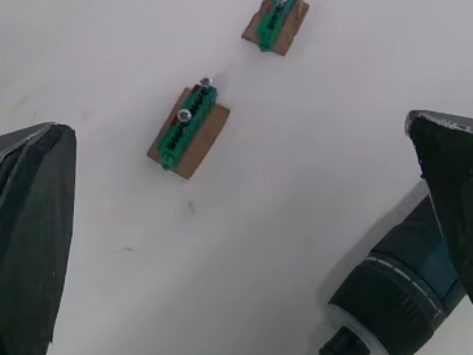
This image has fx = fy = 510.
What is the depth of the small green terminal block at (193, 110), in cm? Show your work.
Real span ~ 4.6 cm
Edge pixels: (162, 163), (211, 82)
Span in the image = sqrt((211 - 162)**2 + (163 - 82)**2) = 95 px
Depth = focal length * real span / span in the image = 510 * 4.6 / 95 = 24.7 cm
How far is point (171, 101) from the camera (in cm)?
26.7
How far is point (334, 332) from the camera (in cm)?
21.7
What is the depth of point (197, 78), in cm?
27.3
